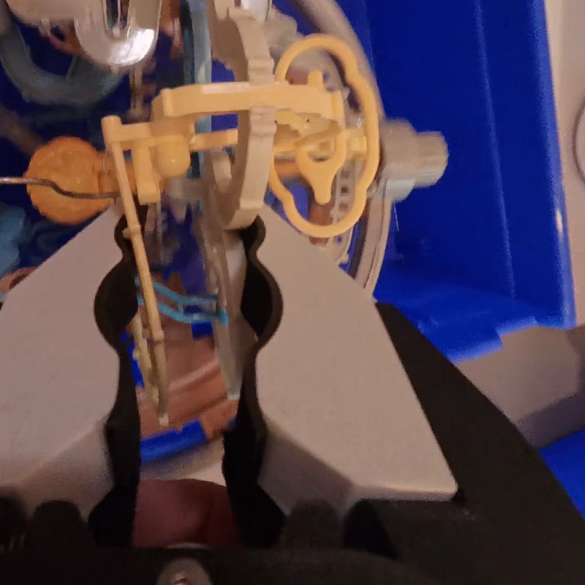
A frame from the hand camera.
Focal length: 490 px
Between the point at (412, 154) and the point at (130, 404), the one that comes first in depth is the point at (130, 404).
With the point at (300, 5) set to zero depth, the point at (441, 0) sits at 2.5 inches.
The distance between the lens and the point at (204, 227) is 5.1 inches.
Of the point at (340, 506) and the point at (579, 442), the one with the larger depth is the point at (579, 442).
